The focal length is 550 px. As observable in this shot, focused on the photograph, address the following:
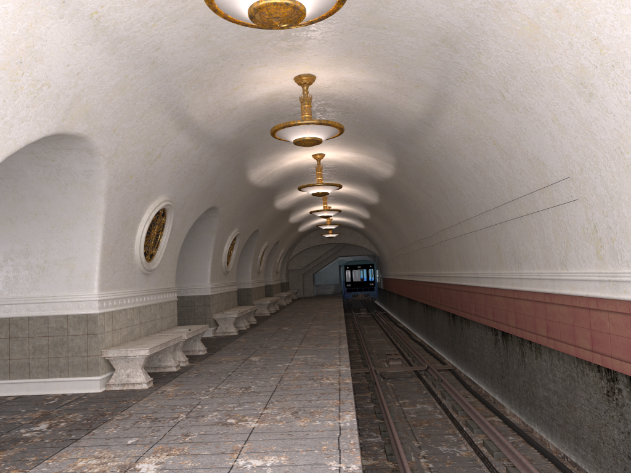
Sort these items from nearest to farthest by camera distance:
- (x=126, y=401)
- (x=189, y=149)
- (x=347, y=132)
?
(x=126, y=401) → (x=189, y=149) → (x=347, y=132)

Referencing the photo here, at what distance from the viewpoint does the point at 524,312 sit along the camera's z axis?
758 cm

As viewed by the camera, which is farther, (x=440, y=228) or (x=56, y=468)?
(x=440, y=228)

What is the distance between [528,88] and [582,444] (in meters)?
3.99

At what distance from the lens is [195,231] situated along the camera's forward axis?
1258 centimetres

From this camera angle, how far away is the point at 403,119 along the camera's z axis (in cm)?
844

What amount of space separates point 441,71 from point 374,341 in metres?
14.4

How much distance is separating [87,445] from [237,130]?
555 cm

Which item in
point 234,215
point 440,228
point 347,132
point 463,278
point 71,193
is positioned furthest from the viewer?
point 234,215

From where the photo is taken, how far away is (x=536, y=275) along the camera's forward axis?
698cm

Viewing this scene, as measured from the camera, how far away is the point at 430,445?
7.67 meters

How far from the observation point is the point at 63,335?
6.86m

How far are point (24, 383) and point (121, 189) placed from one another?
2.70 m

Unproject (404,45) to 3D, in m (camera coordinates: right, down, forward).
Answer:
(0.97, -2.09, 5.98)

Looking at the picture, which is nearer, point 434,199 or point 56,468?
point 56,468

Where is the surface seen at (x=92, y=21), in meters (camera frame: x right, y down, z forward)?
(-1.82, -1.76, 4.45)

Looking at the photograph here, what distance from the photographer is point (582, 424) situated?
241 inches

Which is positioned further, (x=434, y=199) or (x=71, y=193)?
(x=434, y=199)

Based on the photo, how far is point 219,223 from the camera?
12.5m

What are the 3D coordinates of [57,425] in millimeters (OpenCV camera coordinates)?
(-2481, 1817, 5257)

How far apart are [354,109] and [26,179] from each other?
192 inches

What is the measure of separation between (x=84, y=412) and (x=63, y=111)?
3.08m

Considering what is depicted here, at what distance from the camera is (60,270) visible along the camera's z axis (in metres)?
6.92
